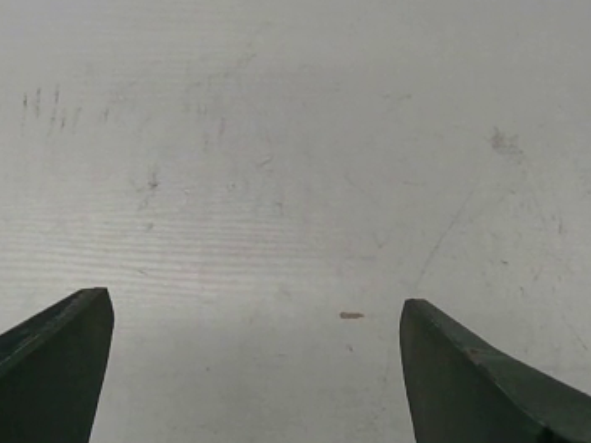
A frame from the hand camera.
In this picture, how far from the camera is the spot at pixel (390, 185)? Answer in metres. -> 0.359 m
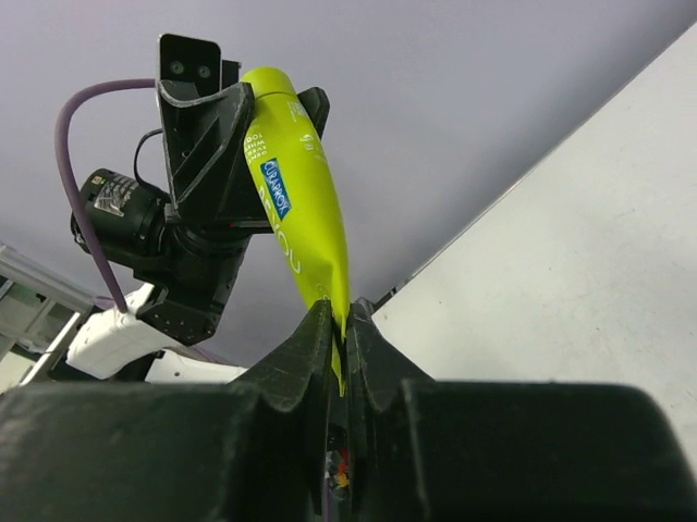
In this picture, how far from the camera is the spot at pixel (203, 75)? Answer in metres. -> 0.305 m
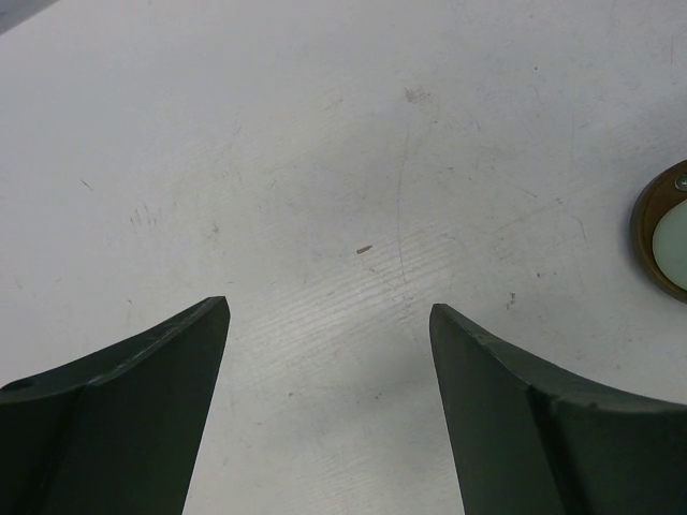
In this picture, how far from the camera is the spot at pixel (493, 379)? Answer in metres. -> 0.086 m
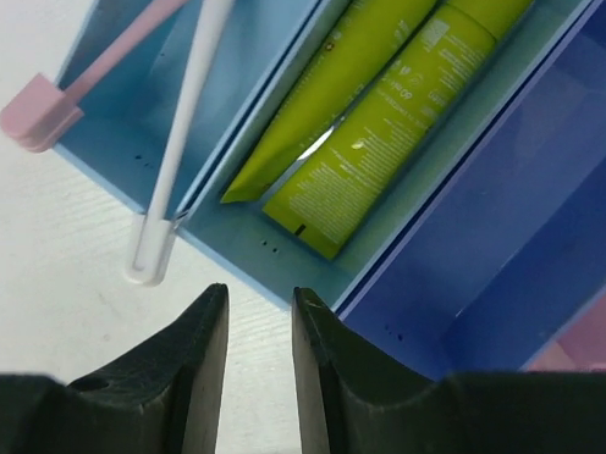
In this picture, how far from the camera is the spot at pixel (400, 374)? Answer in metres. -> 0.080 m
